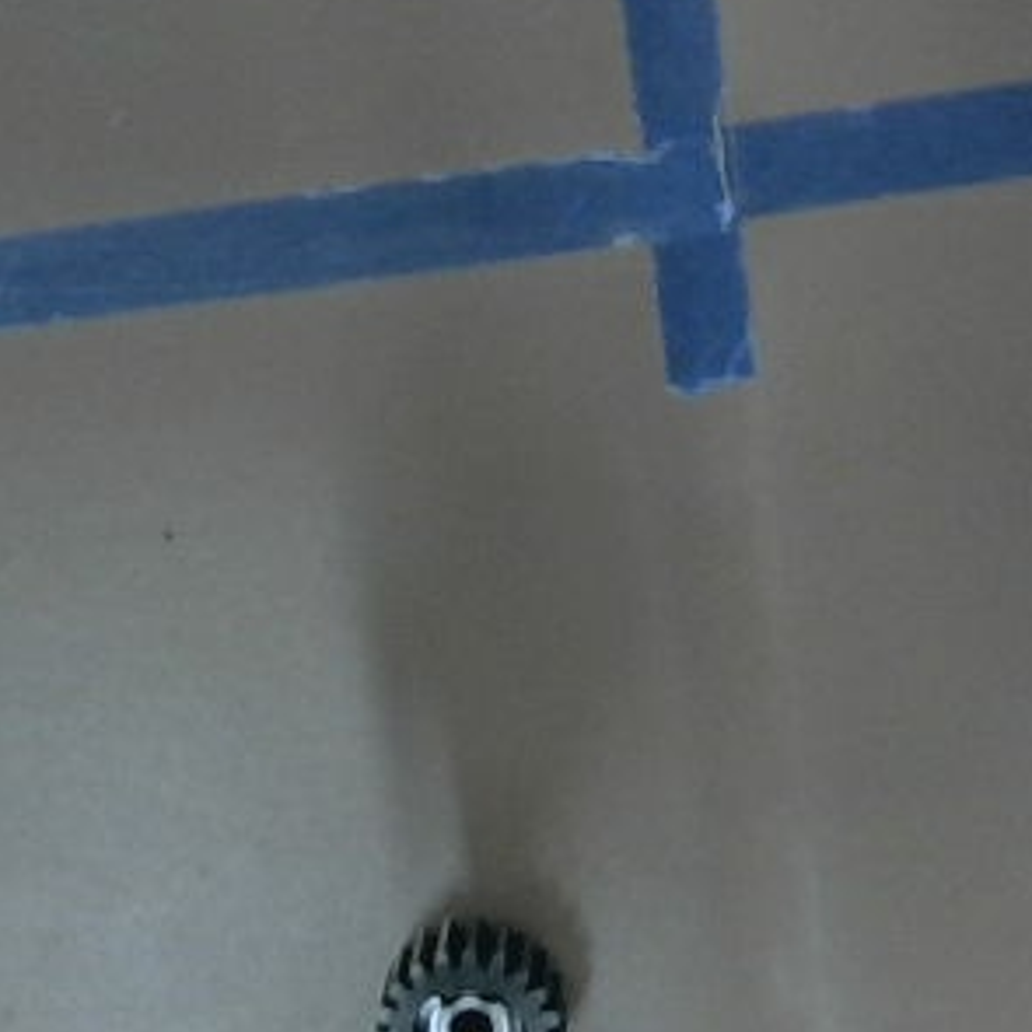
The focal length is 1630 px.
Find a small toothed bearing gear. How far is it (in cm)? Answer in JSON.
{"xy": [470, 1023], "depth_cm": 18.8}
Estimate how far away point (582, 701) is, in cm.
18.7
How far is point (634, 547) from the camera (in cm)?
18.4
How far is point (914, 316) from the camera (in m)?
0.179
